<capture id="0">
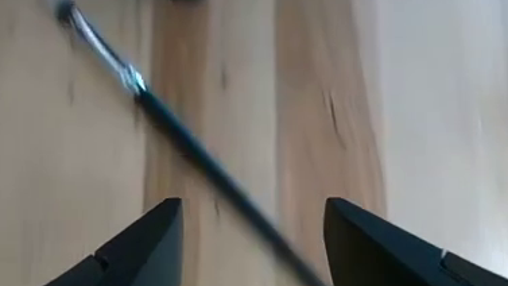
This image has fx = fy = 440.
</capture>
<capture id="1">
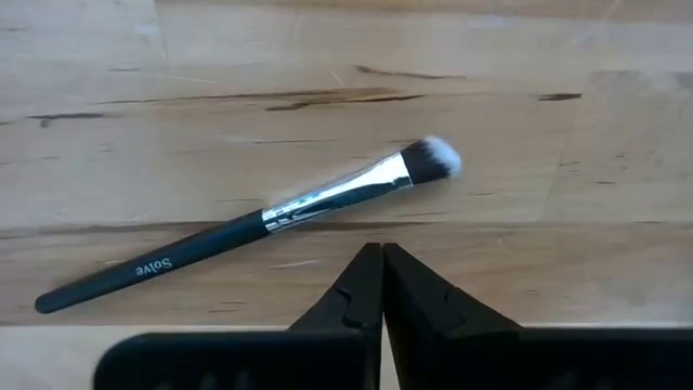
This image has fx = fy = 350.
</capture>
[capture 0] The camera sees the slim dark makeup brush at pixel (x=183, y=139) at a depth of 13.8 centimetres.
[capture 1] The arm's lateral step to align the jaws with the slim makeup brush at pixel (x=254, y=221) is 3.8 centimetres to the left.
